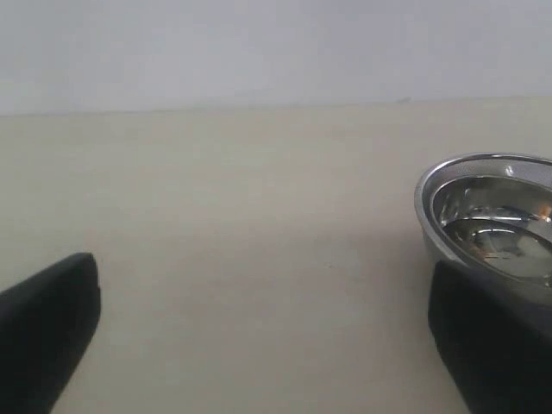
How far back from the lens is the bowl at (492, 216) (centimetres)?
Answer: 38.7 centimetres
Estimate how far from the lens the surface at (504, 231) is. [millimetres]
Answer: 373 millimetres
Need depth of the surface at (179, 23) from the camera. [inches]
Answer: 23.7 inches
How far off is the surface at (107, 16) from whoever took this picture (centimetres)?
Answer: 58.3 centimetres
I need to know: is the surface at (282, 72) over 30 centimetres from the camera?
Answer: yes
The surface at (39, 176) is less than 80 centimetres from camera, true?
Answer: yes
